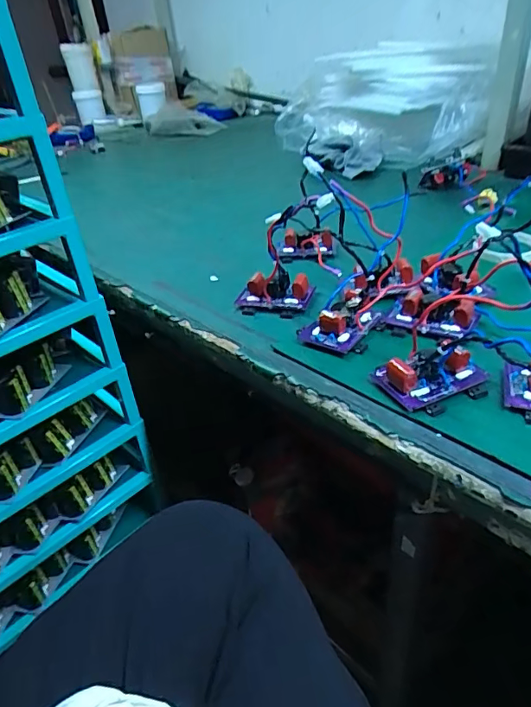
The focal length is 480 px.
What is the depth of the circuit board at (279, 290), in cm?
62.6
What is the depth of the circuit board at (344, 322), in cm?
55.7
